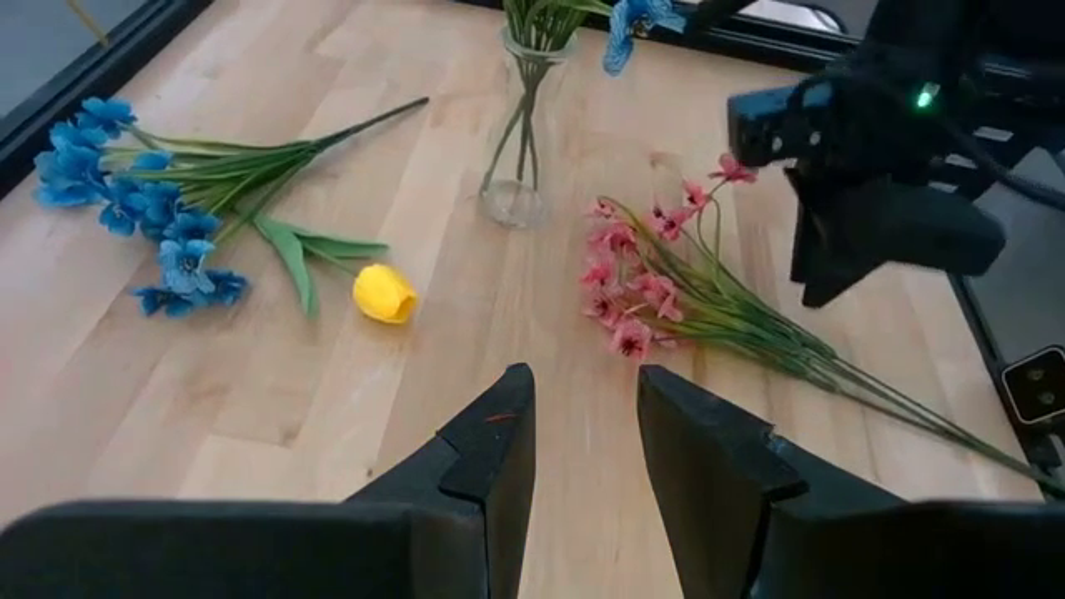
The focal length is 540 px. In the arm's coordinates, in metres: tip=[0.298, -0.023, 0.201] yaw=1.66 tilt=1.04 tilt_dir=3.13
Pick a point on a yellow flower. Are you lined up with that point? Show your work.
Yellow flower: at (383, 293)
Spot straight below the gripper: below the image
Error right in the image ≈ -0.079 m
Error up in the image ≈ 0.163 m
Image right, in the arm's axes = (cos(yaw), sin(yaw)) = (cos(1.66), sin(1.66)) = (-0.089, 0.996)
Image up, in the arm's axes = (-sin(yaw), cos(yaw)) = (-0.996, -0.089)
Move = error right · image right + error up · image up = -0.079 · (-0.089, 0.996) + 0.163 · (-0.996, -0.089) = (-0.155, -0.093) m
Goal = tip + move = (0.298, -0.023) + (-0.155, -0.093) = (0.143, -0.116) m
Length of the move = √((-0.155)² + (-0.093)²) = 0.181 m
Lined up (within 0.02 m)? 0.181 ≥ 0.02, so no
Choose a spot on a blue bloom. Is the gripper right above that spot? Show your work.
Blue bloom: at (183, 255)
Spot straight below the gripper: below the image
Error right in the image ≈ -0.198 m
Error up in the image ≈ 0.170 m
Image right, in the arm's axes = (cos(yaw), sin(yaw)) = (cos(1.66), sin(1.66)) = (-0.089, 0.996)
Image up, in the arm's axes = (-sin(yaw), cos(yaw)) = (-0.996, -0.089)
Move = error right · image right + error up · image up = -0.198 · (-0.089, 0.996) + 0.170 · (-0.996, -0.089) = (-0.152, -0.212) m
Goal = tip + move = (0.298, -0.023) + (-0.152, -0.212) = (0.146, -0.235) m
Length of the move = √((-0.152)² + (-0.212)²) = 0.261 m
Lined up (within 0.02 m)? 0.261 ≥ 0.02, so no
